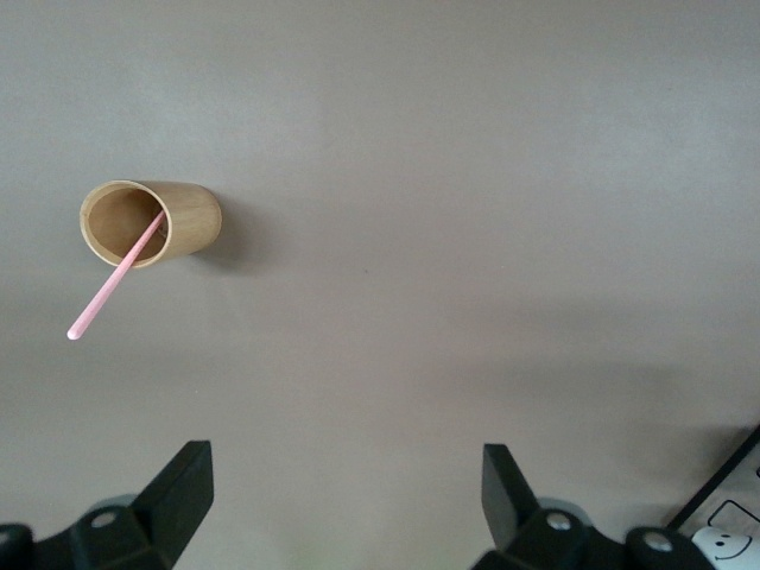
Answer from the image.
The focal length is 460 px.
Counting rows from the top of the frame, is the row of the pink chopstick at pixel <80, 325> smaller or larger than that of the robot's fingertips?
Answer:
smaller
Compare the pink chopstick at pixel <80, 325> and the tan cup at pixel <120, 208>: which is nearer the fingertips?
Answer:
the pink chopstick
